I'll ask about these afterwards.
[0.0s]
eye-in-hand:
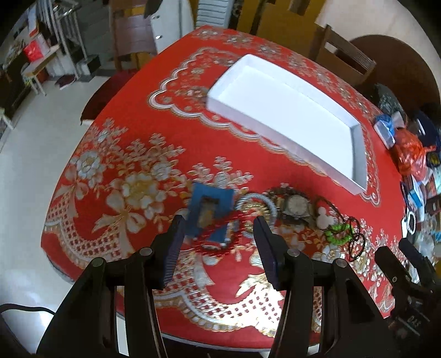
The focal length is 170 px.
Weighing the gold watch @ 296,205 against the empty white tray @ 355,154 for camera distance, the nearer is the gold watch.
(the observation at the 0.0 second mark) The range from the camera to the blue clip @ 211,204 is 21 centimetres.
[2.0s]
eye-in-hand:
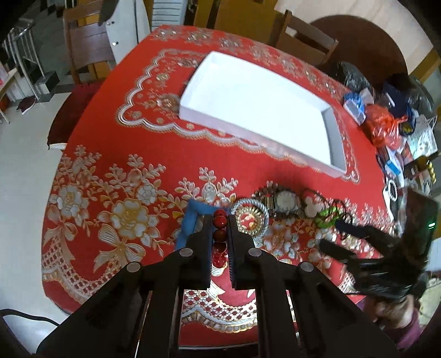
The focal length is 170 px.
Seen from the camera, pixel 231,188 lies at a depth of 24 centimetres.
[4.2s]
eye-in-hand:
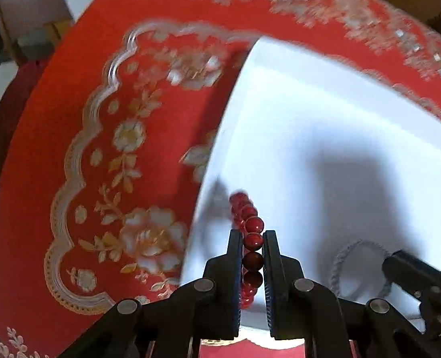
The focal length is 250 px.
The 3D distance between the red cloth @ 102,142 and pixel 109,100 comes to 4 centimetres.
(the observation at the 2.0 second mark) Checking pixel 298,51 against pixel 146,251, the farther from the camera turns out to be pixel 298,51.
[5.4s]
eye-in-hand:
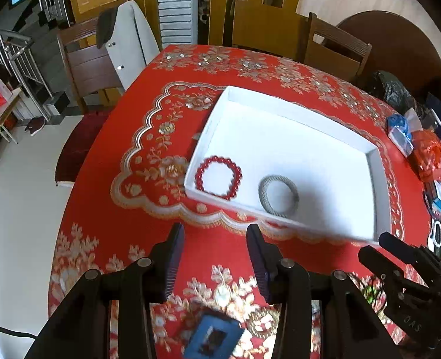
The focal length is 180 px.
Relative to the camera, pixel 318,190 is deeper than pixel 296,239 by 3 centimetres.
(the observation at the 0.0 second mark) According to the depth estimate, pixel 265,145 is 26 centimetres from the camera.
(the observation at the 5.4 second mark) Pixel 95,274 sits 6 centimetres from the camera.
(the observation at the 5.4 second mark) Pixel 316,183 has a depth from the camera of 26 centimetres.
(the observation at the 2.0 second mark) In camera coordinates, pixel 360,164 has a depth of 36 centimetres.
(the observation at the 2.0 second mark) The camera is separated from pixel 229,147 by 26 centimetres.
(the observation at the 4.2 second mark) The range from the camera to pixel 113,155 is 18 centimetres.
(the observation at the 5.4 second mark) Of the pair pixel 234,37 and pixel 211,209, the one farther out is pixel 234,37.
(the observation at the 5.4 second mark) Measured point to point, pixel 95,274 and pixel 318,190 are 28 centimetres apart.
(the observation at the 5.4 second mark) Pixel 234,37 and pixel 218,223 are 94 centimetres apart.
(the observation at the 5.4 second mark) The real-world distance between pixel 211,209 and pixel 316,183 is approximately 17 centimetres.
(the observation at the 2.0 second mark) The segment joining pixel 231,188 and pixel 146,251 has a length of 14 centimetres.
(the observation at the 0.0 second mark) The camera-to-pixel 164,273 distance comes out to 7 centimetres.
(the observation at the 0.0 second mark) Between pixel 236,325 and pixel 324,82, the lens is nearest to pixel 236,325.
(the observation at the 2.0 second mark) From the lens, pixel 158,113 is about 25 centimetres away.
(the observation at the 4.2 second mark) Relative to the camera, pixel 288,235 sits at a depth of 17 centimetres.
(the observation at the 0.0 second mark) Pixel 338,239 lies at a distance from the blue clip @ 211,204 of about 22 centimetres.
